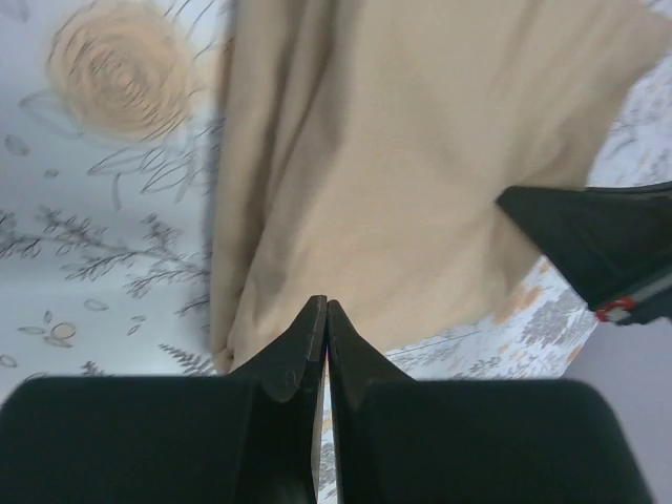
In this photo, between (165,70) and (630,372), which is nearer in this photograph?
(165,70)

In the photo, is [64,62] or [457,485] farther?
[64,62]

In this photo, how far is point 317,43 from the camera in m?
0.145

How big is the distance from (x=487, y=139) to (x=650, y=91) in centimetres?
23.2

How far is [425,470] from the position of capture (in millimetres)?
29

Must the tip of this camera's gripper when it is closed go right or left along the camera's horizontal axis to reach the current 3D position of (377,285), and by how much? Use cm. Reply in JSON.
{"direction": "right", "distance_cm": 2.7}

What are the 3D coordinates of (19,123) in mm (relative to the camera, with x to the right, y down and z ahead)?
(-85, -37, 112)

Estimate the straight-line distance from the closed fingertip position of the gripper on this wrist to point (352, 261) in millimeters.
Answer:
52

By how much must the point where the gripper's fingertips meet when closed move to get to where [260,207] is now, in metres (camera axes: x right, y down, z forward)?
(-0.025, -0.037, 0.014)

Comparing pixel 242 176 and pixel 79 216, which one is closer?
pixel 79 216

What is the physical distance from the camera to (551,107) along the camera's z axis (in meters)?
0.226

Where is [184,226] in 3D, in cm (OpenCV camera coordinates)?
(-5.5, -1.1, 15.6)

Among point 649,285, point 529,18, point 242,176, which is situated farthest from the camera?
point 649,285

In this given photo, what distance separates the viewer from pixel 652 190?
0.765ft

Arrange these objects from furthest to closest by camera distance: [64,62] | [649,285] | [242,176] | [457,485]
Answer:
[649,285], [242,176], [64,62], [457,485]

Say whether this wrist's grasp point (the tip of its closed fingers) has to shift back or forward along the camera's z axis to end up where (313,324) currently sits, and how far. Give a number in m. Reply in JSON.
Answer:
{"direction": "back", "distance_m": 0.038}

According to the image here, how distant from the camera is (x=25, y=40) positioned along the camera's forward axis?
10.5cm

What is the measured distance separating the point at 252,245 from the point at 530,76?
16.4cm

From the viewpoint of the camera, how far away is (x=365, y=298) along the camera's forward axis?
21.4 centimetres

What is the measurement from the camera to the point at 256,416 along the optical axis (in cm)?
3.3

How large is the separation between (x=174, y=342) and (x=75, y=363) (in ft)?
0.126

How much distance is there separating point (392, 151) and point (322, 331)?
0.102 meters

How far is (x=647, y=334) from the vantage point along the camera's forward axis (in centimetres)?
64.1

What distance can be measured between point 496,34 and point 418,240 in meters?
0.103

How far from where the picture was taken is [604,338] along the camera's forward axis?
0.685 metres

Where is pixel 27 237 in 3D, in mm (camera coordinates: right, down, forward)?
(-94, -6, 127)

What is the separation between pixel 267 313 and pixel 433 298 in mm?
116
